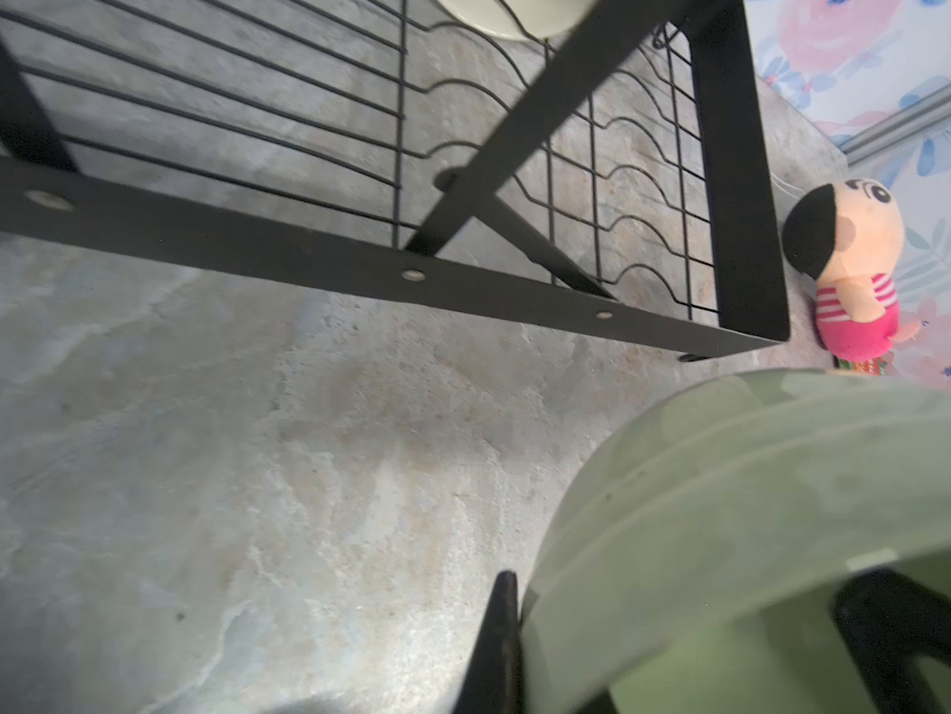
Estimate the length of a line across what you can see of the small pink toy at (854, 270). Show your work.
True size ≈ 17.2 cm
Opposite edges: (826, 184), (882, 354)
Size in pixels = √((882 - 826)² + (354 - 184)²) = 179 px
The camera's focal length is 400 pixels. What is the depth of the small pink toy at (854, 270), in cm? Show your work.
Distance = focal length · true size / size in pixels = 400 · 17.2 / 179 = 38.4 cm
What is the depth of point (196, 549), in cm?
15.2
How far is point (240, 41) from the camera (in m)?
0.185
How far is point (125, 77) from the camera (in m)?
0.161
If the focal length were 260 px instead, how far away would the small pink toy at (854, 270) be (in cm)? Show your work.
Distance = focal length · true size / size in pixels = 260 · 17.2 / 179 = 25.0 cm
